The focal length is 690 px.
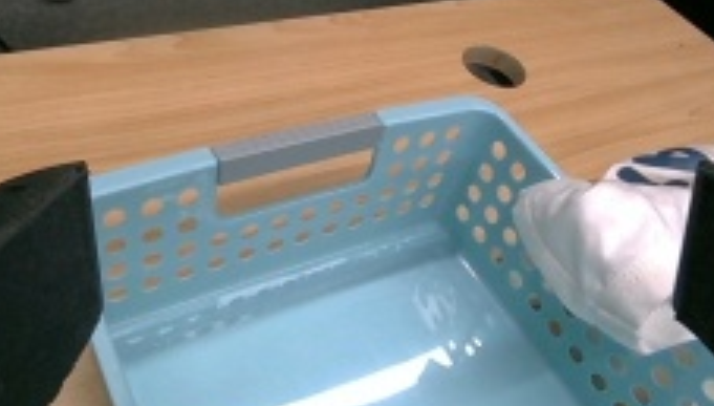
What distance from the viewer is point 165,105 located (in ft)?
1.310

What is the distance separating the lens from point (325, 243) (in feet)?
1.121

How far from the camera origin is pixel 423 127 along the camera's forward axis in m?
0.321

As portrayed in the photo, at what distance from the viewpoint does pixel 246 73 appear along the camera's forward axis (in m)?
0.436

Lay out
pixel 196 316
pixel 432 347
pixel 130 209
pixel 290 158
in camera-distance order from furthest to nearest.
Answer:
1. pixel 432 347
2. pixel 196 316
3. pixel 290 158
4. pixel 130 209

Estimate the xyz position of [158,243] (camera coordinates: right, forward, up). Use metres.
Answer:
(-0.081, 0.278, -0.017)

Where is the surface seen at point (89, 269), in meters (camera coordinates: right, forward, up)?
(-0.036, 0.090, -0.009)

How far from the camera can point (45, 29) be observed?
1.330m

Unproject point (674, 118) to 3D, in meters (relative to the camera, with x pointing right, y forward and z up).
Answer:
(0.238, 0.521, 0.064)

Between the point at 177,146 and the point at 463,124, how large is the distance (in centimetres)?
16.0

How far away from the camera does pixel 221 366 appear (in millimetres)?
300

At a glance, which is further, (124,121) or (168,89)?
(168,89)

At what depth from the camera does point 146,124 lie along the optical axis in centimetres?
38.5

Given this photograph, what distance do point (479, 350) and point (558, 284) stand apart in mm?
76

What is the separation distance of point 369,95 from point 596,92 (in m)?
0.185

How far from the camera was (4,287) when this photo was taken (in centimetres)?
7.0

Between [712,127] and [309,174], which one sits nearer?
[309,174]

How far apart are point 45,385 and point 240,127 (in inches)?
13.03

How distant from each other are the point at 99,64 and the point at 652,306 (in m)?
0.330

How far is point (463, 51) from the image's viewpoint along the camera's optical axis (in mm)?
513

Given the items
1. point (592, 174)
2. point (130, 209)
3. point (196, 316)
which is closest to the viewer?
point (130, 209)

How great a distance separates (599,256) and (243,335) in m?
0.156

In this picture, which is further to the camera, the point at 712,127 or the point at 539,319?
the point at 712,127
